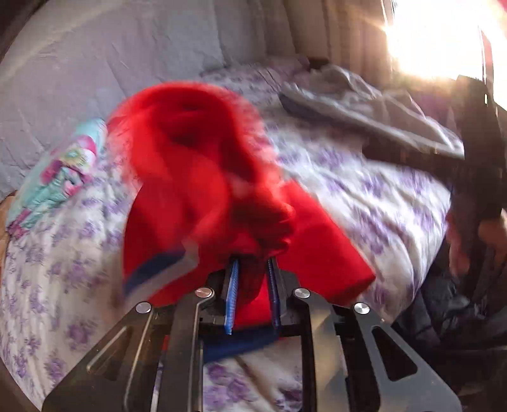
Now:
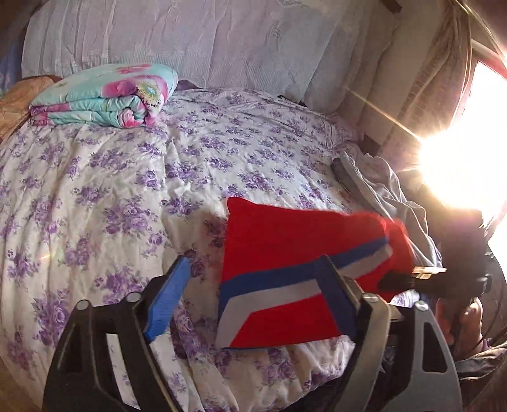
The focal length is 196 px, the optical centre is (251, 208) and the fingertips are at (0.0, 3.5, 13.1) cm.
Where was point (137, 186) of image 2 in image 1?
[79, 243]
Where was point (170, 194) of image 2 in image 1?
[106, 233]
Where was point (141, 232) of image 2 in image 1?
[81, 281]
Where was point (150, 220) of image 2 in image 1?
[89, 267]
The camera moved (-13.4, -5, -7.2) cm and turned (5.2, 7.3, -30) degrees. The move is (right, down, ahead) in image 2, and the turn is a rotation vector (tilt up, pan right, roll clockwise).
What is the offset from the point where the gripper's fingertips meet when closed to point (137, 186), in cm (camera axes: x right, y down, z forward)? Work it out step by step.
Match in image 1: (79, 243)
Lens distortion: too large to triangulate
Depth by eye: about 25.9 cm
Right of the camera: about -17.2 cm
Down from the camera: about -3.2 cm
Offset = (right, down, depth) - fingertips = (-17.2, -3.2, 25.9) - (0.0, 3.5, 13.1) = (-17.2, -6.7, 12.8) cm
Between the fingers? no
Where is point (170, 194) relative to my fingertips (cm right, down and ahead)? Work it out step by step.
Match in image 1: (106, 233)
Lens distortion: too large to triangulate
Depth by eye: about 29.8 cm
Right of the camera: about -13.1 cm
Down from the camera: about -2.3 cm
Offset = (right, down, depth) - fingertips = (-13.1, -2.3, 29.8) - (0.0, 3.5, 13.1) = (-13.1, -5.8, 16.7) cm
Between the fingers? no
